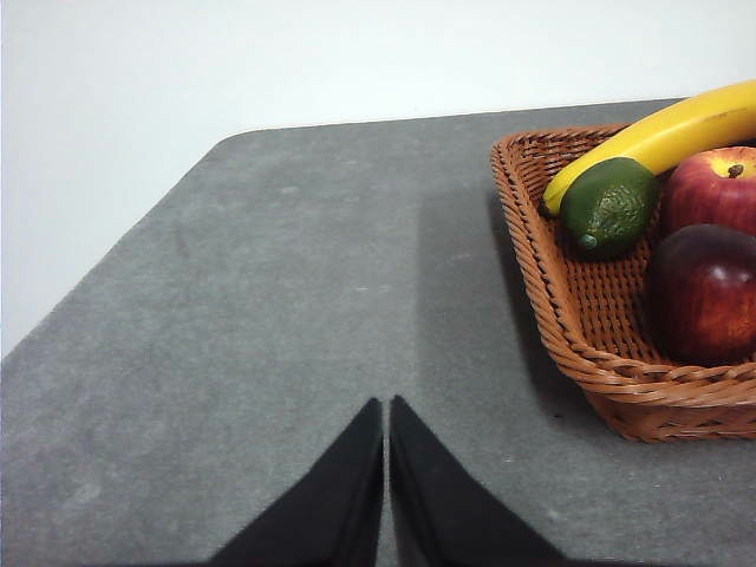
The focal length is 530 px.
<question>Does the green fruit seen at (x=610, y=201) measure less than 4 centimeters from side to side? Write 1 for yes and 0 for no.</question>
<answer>0</answer>
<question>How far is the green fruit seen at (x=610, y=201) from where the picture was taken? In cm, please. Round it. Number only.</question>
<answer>33</answer>
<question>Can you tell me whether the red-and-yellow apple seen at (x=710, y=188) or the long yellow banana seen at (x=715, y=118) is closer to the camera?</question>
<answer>red-and-yellow apple</answer>
